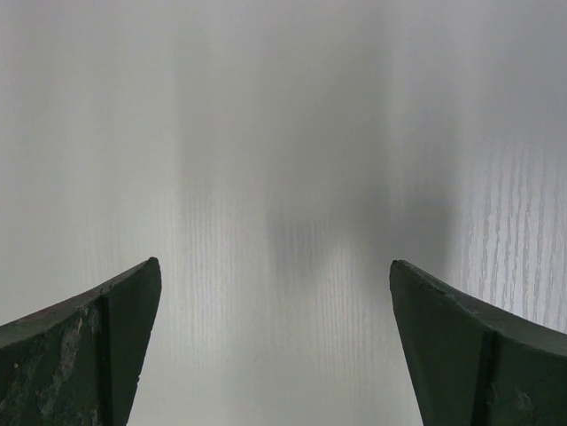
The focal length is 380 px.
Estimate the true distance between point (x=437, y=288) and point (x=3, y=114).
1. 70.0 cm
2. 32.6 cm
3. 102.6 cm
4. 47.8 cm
2.
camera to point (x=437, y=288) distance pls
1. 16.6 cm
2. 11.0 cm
2.
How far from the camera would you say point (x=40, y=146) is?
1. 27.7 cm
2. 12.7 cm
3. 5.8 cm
1.
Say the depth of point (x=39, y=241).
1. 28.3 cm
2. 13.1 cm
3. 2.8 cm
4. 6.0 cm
1.
